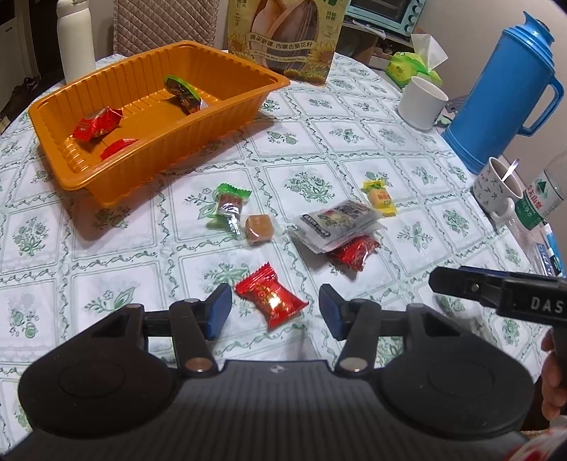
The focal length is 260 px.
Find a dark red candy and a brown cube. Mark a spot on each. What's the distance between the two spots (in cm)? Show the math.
Dark red candy: at (354, 253), depth ≈ 22.6 cm
Brown cube: at (258, 227), depth ≈ 22.0 cm
Difference across the image ≈ 8.7 cm
Depth difference = 22.6 - 22.0 = 0.6 cm
Straight-line distance = √(difference across the image² + depth difference²) = √(8.7² + 0.6²) = 8.7 cm
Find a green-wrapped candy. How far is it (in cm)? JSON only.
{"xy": [228, 205], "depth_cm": 23.0}
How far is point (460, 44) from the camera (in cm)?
76.7
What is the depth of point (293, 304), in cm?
19.2
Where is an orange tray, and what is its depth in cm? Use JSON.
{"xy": [230, 117], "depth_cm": 27.8}
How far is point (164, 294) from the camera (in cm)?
18.6
